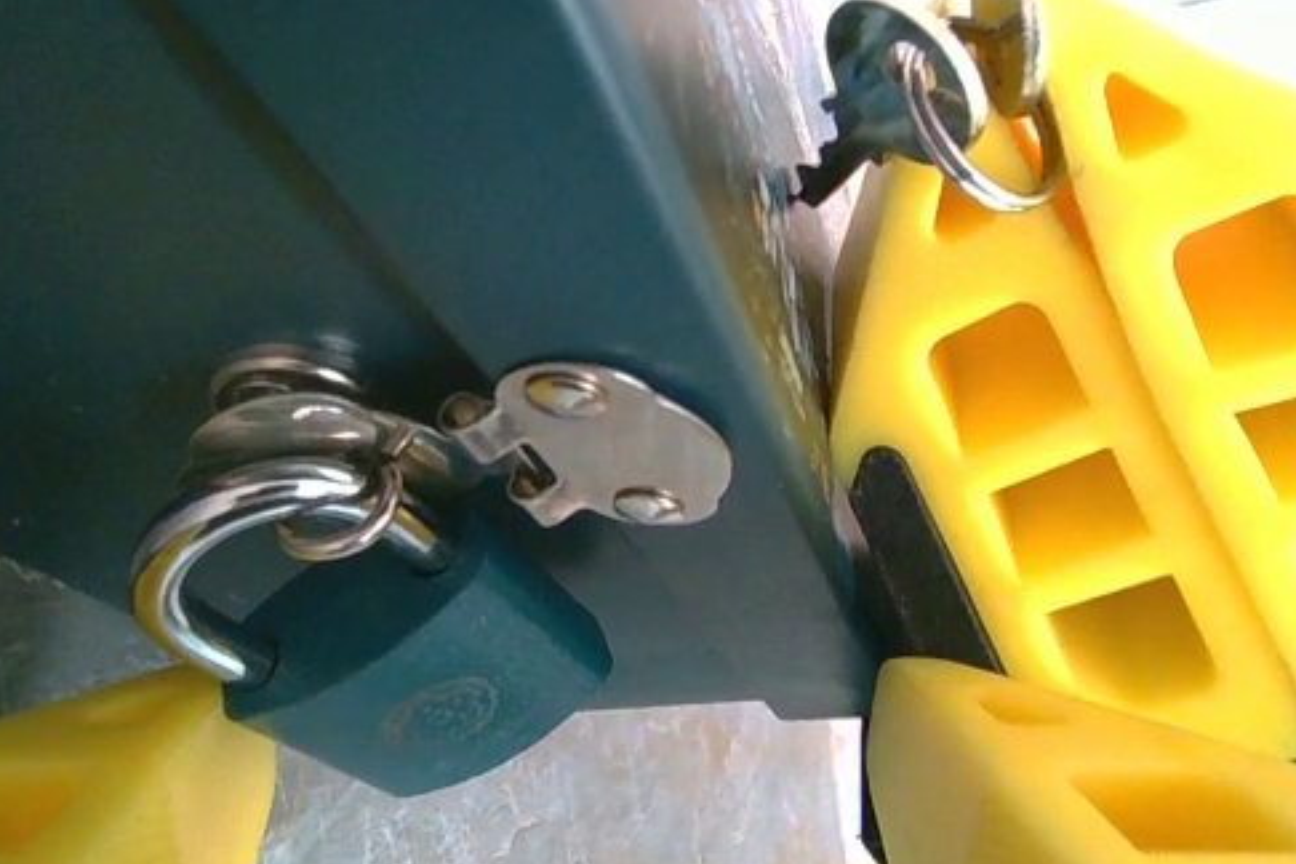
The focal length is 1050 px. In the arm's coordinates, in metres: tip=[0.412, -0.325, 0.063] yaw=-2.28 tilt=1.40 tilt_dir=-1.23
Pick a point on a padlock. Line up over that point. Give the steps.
Padlock: pixel (417, 654)
Going straight down, the gripper lands at: (573, 707)
Gap right in the picture ≈ -0.021 m
Gap up in the picture ≈ 0.000 m
Picture right, in the arm's axes = (cos(yaw), sin(yaw)) = (cos(-2.28), sin(-2.28)) = (-0.651, -0.759)
Picture up, in the arm's axes = (-sin(yaw), cos(yaw)) = (0.759, -0.651)
Move = gap right * picture right + gap up * picture up = -0.021 * (-0.651, -0.759) + 0.000 * (0.759, -0.651) = (0.014, 0.016) m
Goal = tip + move = (0.412, -0.325) + (0.014, 0.016) = (0.426, -0.309) m
Distance to move = sqrt(0.014^2 + 0.016^2) = 0.021 m
Lined up before moving (within 0.02 m)? 0.021 >= 0.02, so no
